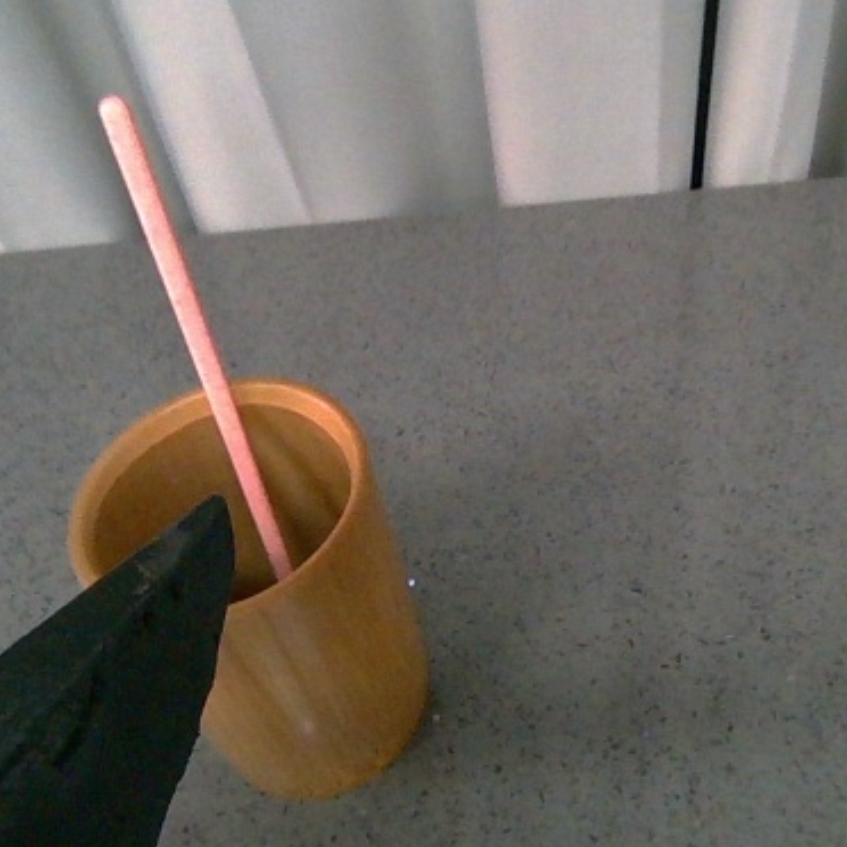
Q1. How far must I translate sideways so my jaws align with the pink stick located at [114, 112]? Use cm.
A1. Left: 11.5 cm

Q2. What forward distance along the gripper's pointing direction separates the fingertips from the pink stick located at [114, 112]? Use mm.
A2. Around 160 mm

